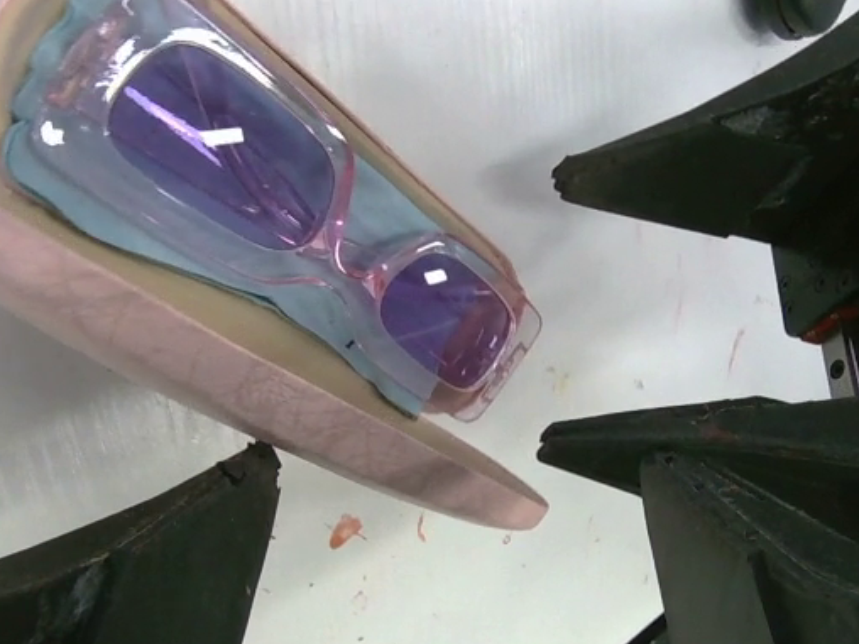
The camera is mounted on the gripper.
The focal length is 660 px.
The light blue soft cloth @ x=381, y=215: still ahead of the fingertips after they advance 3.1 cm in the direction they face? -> Yes
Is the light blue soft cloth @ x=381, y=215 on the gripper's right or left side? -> Left
